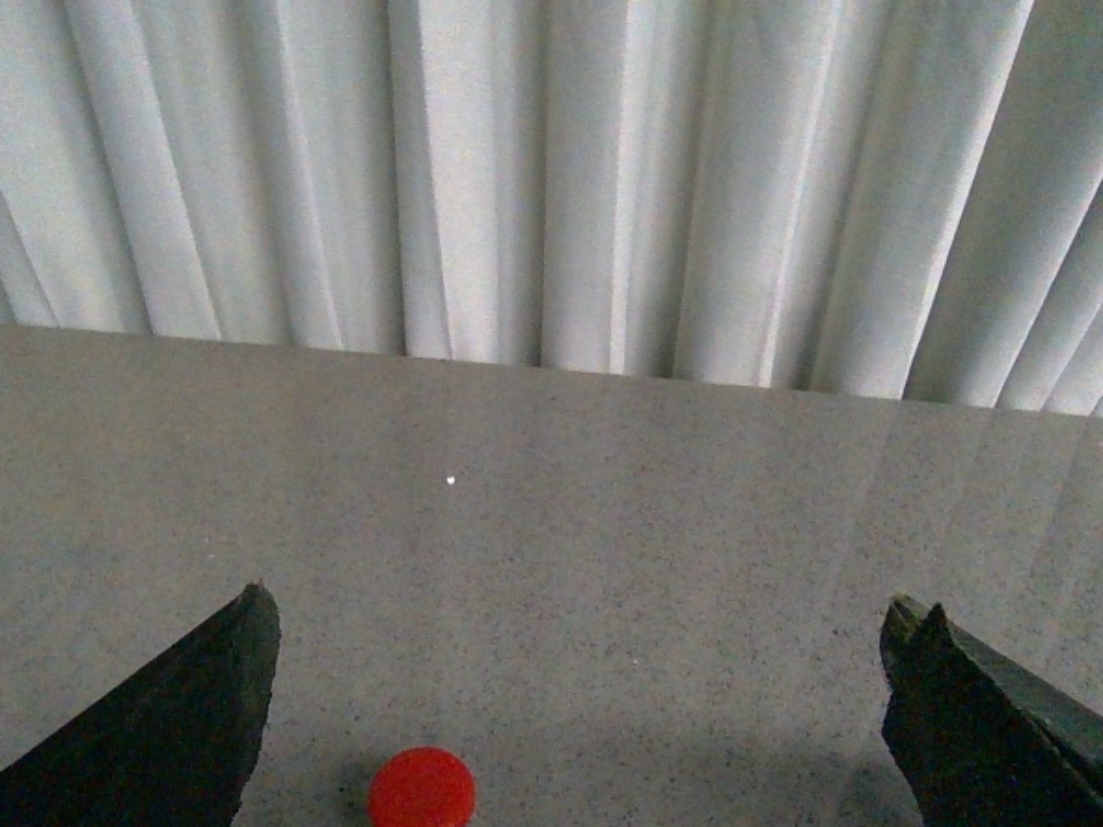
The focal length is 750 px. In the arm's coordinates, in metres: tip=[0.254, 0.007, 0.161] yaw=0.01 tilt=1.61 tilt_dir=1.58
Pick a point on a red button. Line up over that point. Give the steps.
Red button: pixel (422, 803)
Going straight down, the gripper lands: below the image
Gap right in the image ≈ -0.033 m
Gap up in the image ≈ 0.088 m
Image right, in the arm's axes = (cos(yaw), sin(yaw)) = (cos(0.01), sin(0.01)) = (1.000, 0.010)
Image up, in the arm's axes = (-sin(yaw), cos(yaw)) = (-0.010, 1.000)
Move = gap right × image right + gap up × image up = -0.033 × (1.000, 0.010) + 0.088 × (-0.010, 1.000) = (-0.034, 0.088) m
Target = tip + move = (0.254, 0.007) + (-0.034, 0.088) = (0.220, 0.095) m
Length of the move = √((-0.034)² + 0.088²) = 0.094 m
Lined up before moving (within 0.02 m)? 0.094 ≥ 0.02, so no
